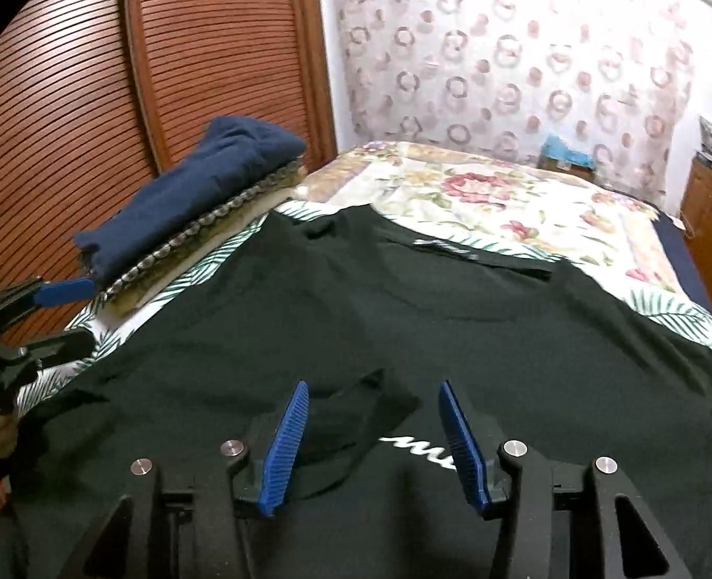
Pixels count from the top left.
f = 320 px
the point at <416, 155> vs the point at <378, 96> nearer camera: the point at <416, 155>
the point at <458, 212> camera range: 0.88 m
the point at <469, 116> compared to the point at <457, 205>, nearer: the point at <457, 205>
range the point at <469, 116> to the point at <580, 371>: 2.01 m
